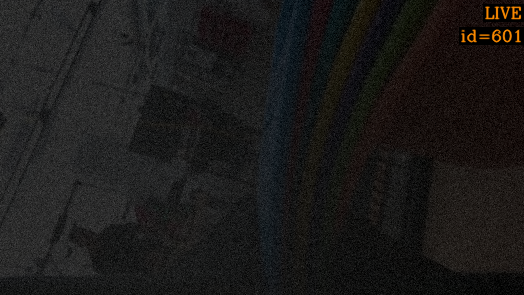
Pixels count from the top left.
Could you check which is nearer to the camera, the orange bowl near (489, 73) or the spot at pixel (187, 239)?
the orange bowl near (489, 73)
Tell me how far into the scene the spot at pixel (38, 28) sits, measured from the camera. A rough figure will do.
10 feet
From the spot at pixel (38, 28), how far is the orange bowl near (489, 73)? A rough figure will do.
13 feet
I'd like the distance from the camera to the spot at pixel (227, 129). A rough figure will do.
10 feet
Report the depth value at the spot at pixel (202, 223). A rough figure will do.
8 feet
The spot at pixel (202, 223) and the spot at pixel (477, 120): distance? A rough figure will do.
9 feet
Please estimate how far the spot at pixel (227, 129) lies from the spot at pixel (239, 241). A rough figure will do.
9 feet
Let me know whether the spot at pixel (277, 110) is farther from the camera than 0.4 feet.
no
